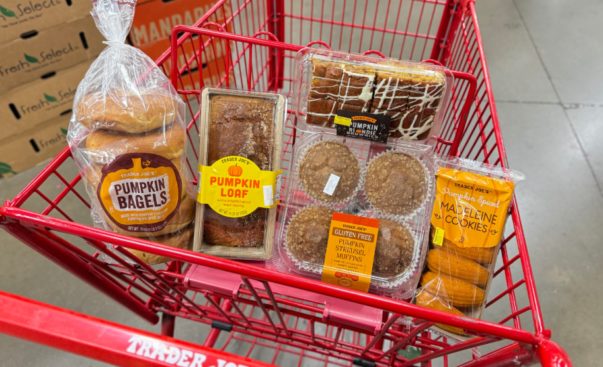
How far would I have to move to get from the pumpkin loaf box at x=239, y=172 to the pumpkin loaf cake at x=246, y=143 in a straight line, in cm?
Around 3.8 centimetres, point to point.
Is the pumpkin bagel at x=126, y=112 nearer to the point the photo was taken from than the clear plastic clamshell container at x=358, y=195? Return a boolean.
True
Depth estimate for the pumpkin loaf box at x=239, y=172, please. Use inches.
Around 19.5 inches.
